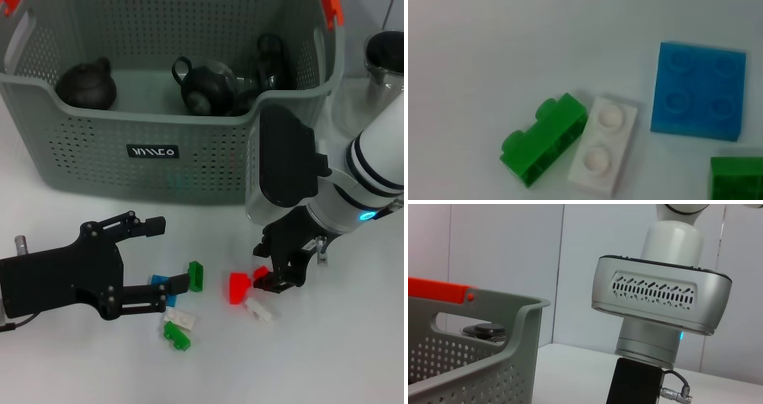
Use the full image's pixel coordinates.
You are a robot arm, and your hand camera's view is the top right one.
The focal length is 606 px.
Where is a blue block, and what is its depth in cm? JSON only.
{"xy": [700, 88], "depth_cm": 21.4}
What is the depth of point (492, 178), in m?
0.209
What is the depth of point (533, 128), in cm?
20.1
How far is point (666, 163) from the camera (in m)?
0.214
